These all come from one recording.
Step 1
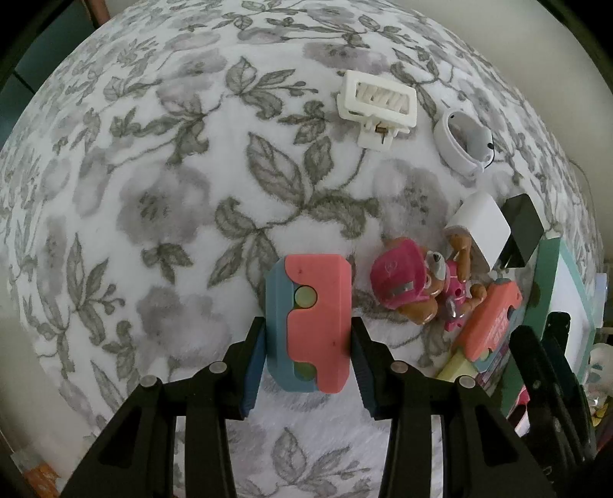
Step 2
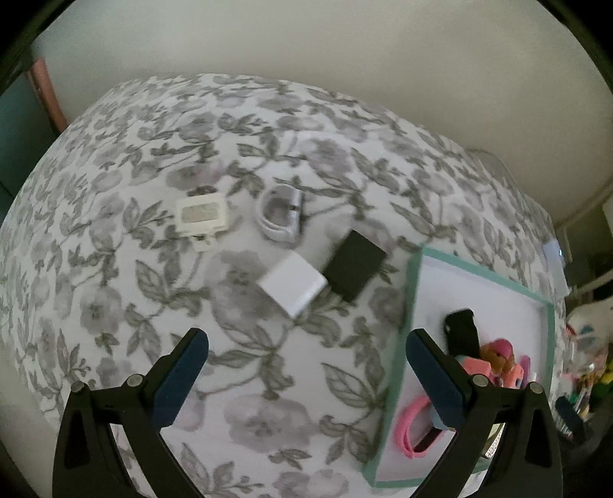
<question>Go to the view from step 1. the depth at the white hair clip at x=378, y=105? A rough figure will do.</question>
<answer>12 cm</answer>
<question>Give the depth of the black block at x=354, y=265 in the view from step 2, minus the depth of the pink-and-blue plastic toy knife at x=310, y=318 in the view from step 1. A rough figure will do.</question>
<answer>9 cm</answer>
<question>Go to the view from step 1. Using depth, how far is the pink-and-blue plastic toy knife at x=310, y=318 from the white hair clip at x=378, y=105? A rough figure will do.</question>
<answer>13 cm</answer>
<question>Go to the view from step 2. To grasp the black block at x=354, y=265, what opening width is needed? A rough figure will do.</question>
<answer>4 cm</answer>
